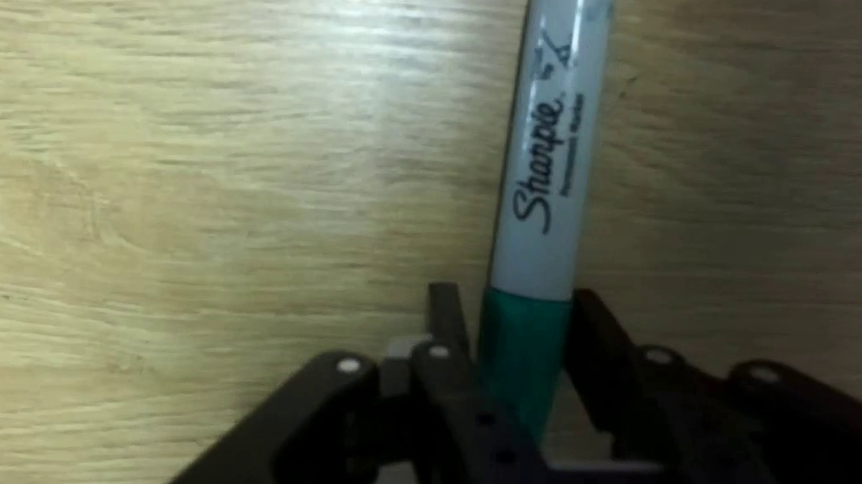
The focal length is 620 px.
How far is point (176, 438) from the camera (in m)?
0.185
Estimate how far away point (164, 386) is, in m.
0.182
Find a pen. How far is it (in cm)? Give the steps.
Pixel: (570, 3)
Edge pixels: (500, 193), (582, 204)
Size in pixels = sqrt((582 - 500)^2 + (204 - 193)^2) = 83 px
Actual size ≈ 2.1 cm
Depth = focal length * actual size / size in pixels = 620 * 2.1 / 83 = 15.7 cm
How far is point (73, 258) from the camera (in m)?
0.173
